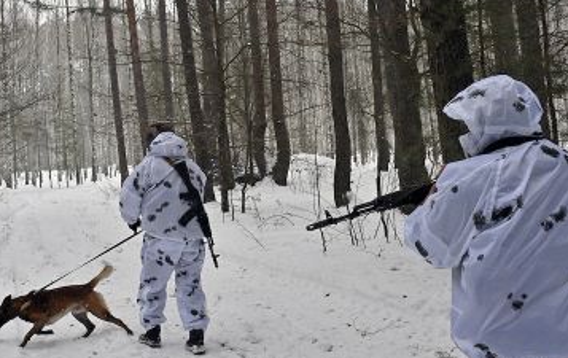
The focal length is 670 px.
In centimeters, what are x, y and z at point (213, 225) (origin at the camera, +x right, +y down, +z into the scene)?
(-128, 83, 1213)

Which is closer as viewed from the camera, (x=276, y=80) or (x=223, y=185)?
(x=223, y=185)

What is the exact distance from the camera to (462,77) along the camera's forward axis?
265 inches

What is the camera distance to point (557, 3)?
6.17 meters

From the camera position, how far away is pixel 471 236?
248 cm

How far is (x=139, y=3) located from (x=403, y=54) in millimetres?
37257

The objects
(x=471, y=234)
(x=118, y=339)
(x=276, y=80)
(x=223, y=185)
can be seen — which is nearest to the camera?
(x=471, y=234)

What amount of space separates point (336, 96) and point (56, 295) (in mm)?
7579

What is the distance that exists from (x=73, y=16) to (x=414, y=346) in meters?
52.7

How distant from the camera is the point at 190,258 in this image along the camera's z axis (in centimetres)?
597

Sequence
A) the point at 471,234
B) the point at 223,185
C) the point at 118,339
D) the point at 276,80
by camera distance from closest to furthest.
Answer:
the point at 471,234
the point at 118,339
the point at 223,185
the point at 276,80

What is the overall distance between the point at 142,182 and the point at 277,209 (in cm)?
716

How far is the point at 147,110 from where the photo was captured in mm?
22964

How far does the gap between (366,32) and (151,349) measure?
497cm

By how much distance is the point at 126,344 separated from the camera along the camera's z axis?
6001mm

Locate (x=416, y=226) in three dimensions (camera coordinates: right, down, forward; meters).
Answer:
(0.51, 0.18, 2.65)

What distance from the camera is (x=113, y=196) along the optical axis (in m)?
20.9

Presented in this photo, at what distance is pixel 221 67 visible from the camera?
39.9 feet

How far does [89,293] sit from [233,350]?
4.91 ft

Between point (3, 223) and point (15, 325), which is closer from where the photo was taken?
point (15, 325)

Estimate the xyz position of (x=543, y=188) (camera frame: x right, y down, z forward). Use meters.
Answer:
(0.91, 0.03, 2.40)

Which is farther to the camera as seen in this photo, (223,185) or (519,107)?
(223,185)

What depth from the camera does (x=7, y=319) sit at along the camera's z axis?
6.17m
